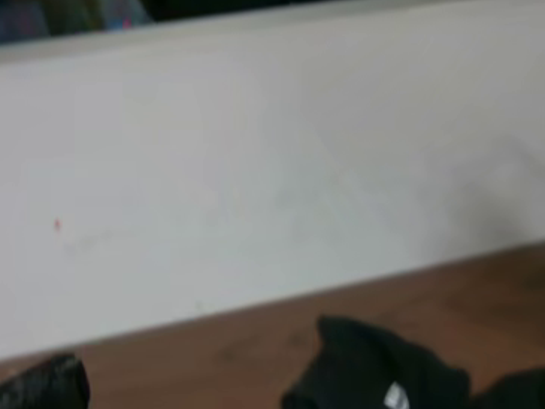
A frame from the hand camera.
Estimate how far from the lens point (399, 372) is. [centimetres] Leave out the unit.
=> 47.2
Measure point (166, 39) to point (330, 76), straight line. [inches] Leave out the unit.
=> 7.9
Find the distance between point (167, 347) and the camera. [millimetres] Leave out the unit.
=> 622
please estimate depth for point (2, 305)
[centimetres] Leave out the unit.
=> 64.0
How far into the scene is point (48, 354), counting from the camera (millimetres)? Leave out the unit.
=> 656
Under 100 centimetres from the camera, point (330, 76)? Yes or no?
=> yes
